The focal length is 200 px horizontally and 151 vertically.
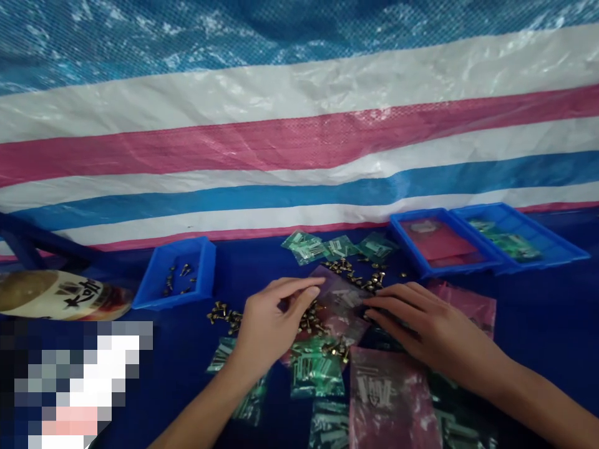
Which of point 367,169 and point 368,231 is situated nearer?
point 367,169

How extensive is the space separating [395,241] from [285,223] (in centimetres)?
21.8

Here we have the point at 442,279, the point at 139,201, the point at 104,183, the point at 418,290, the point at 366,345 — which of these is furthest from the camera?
the point at 139,201

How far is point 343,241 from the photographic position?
370 mm

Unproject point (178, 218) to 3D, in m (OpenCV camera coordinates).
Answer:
(-0.259, -0.016, 0.433)

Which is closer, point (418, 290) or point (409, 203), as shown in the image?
point (418, 290)

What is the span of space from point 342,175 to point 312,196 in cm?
9.2

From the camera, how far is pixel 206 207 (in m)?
0.39

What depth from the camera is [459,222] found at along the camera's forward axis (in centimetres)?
31.0

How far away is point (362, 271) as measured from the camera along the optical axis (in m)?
0.32

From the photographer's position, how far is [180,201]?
377 mm

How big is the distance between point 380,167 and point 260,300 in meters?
0.28

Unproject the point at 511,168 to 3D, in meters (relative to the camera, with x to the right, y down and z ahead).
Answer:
(0.330, -0.115, 0.293)

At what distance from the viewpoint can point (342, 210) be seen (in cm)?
37.2

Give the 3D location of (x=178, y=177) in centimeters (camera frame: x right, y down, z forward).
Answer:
(-18.7, -9.5, 31.2)

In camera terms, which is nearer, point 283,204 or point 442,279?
point 442,279

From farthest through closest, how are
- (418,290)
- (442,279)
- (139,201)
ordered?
(139,201), (442,279), (418,290)

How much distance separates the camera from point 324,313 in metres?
0.27

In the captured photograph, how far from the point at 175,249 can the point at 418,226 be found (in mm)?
461

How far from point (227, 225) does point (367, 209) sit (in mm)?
290

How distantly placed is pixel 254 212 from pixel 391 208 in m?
0.27

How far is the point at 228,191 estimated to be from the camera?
1.143 feet

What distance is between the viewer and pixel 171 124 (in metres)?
0.22
